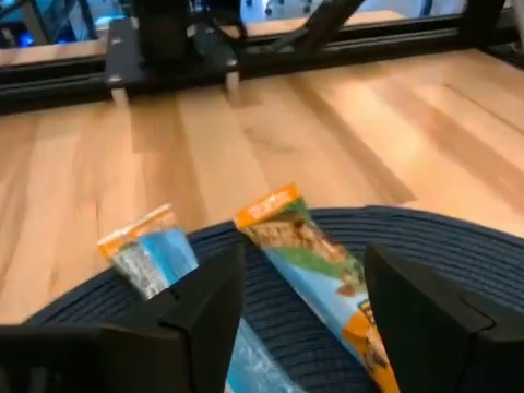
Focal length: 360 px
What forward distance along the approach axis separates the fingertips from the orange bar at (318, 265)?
Estimated 4.6 centimeters.
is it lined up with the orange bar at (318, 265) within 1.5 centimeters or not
No.
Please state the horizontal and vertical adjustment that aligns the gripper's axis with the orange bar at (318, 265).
The gripper should go 1.0 centimeters right and 2.9 centimeters down.
